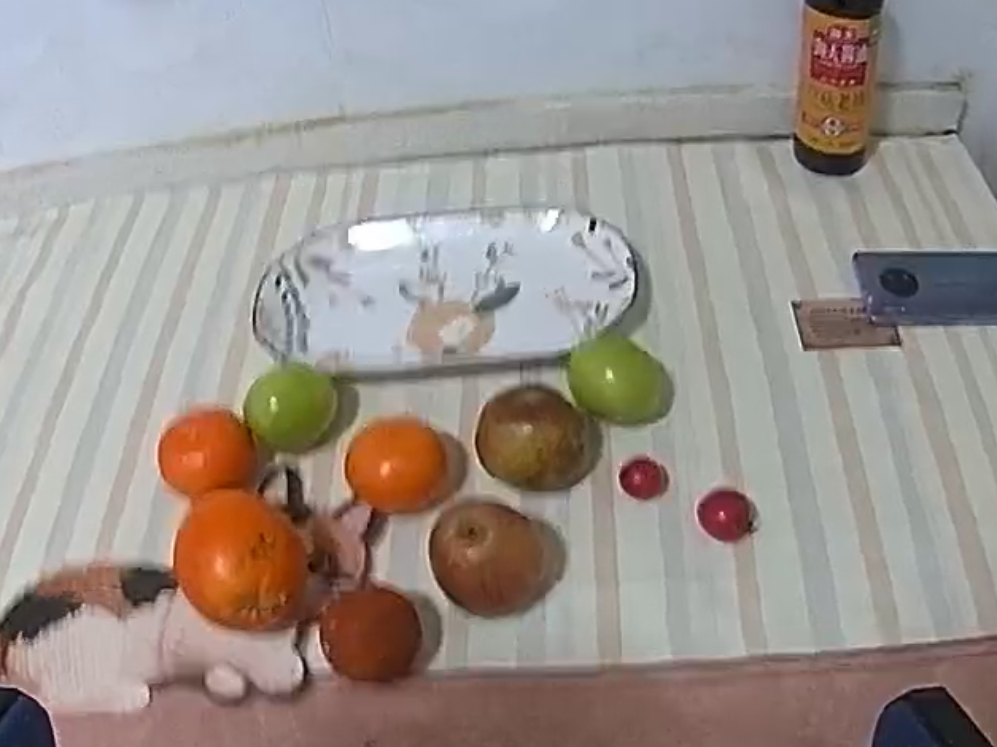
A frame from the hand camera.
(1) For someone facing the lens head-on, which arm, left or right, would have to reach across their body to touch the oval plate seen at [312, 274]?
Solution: left
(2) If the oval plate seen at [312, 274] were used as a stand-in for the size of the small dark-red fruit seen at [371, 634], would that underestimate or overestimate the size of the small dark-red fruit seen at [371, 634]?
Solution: overestimate
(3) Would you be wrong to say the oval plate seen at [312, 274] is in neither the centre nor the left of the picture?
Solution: yes
